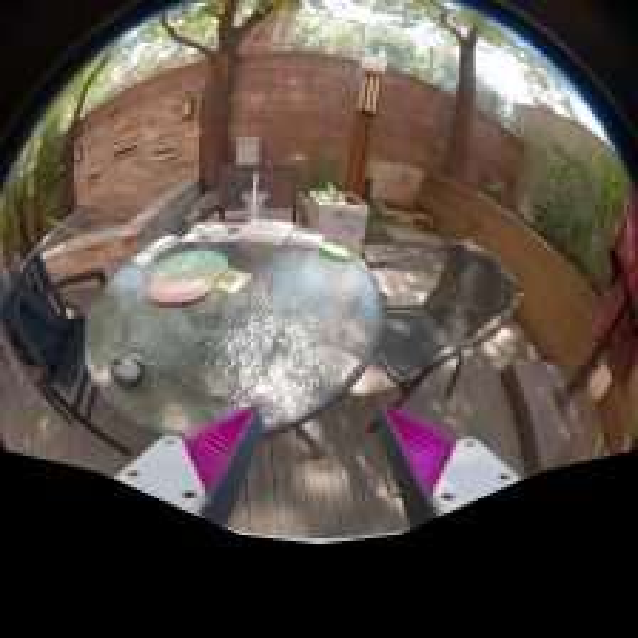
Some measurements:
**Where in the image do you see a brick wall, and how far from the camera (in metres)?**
column 272, row 115, 2.47 metres

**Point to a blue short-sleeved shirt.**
Can't see any blue short-sleeved shirt

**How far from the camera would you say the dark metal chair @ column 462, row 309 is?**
0.93 metres

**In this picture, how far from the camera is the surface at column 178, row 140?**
2.24 metres

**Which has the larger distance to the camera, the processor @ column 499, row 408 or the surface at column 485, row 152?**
Not in this picture

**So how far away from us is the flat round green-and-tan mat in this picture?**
0.54 metres

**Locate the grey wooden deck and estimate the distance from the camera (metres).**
column 320, row 485, 0.77 metres

